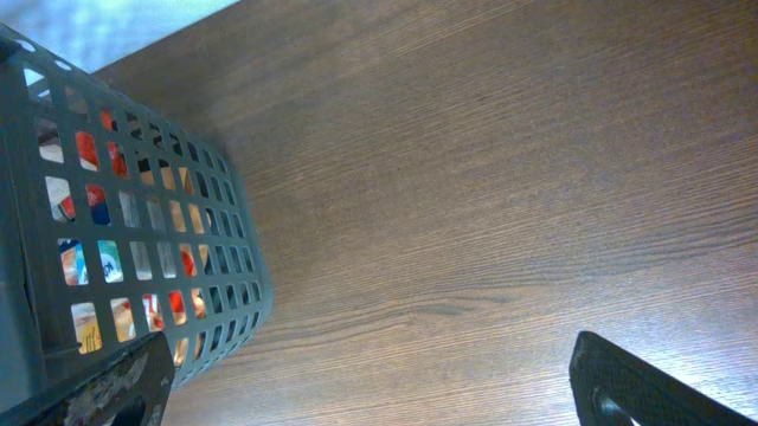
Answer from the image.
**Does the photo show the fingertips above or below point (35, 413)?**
above

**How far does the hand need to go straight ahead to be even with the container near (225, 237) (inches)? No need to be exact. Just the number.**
10

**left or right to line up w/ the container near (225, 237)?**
left

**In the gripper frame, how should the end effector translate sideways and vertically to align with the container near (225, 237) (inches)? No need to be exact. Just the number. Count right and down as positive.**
[-6, 4]

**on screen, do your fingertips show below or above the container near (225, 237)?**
below

